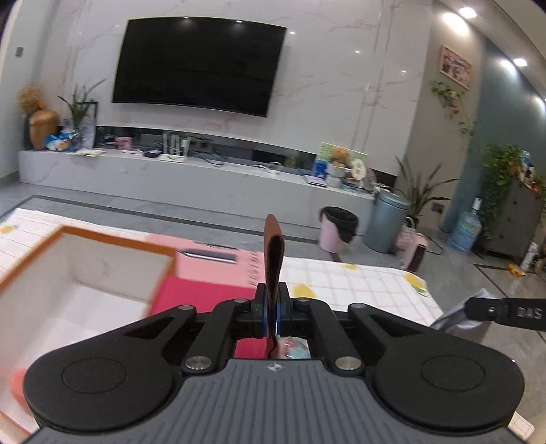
Q: Guess how far point <388, 49> is from the lens. In centimetres, please. Round it. Don't use digits.
A: One hundred forty-seven centimetres.
Q: Guess how far point <158, 235> is from the lens. In centimetres, please. Round it. Don't use digits.
A: Fifty-four centimetres.
Q: Guess how far point <130, 99> is from the lens. In centimetres, please. Round it. Don't use digits.
A: One hundred forty-six centimetres.
Q: Guess how far point <422, 59> is from the lens. In centimetres, please. Round it. Don't use digits.
A: One hundred forty-nine centimetres.
